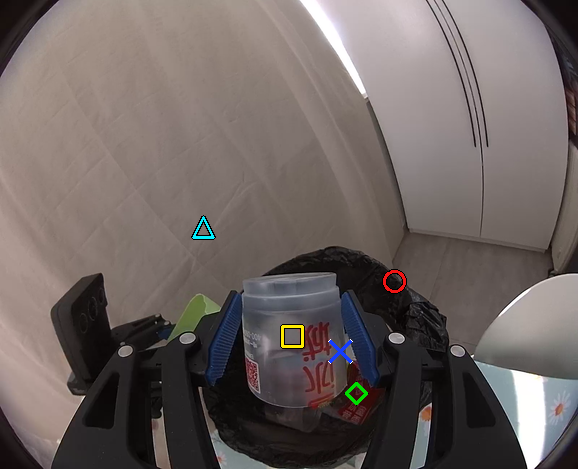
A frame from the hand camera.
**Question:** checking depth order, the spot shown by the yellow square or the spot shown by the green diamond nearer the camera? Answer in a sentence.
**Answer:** That's the spot shown by the yellow square.

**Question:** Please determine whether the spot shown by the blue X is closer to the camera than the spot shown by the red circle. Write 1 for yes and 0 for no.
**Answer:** 1

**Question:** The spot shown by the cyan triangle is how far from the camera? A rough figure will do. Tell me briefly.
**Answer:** 0.47 metres from the camera.

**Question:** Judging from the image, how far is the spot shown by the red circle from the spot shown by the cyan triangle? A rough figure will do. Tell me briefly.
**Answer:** approx 0.41 metres

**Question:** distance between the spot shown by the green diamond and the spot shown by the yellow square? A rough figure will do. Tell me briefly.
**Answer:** Roughly 0.21 metres.

